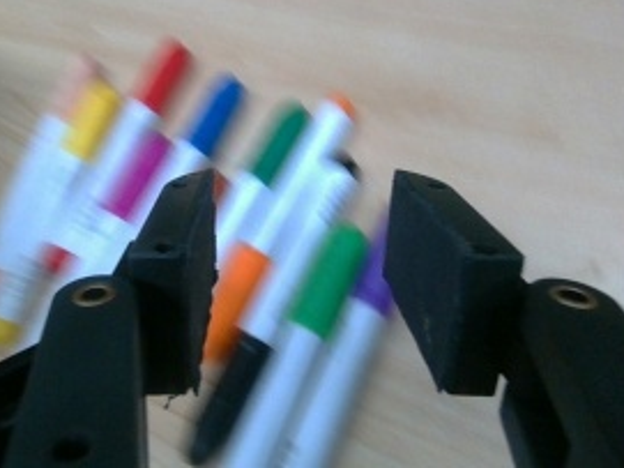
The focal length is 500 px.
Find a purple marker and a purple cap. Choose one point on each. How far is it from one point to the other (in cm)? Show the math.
Purple marker: at (323, 411), depth ≈ 17.0 cm
Purple cap: at (374, 291), depth ≈ 18.9 cm
Difference in the image plane ≈ 4.3 cm
Depth difference = 18.9 − 17.0 = 1.9 cm
Straight-line distance = √(difference in the image plane² + depth difference²) = √(4.3² + 1.9²) = 4.7 cm
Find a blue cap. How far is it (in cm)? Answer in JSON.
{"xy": [226, 88], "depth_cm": 25.0}
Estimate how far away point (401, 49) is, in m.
0.264
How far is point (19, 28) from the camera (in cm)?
31.9
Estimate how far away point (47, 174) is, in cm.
23.8
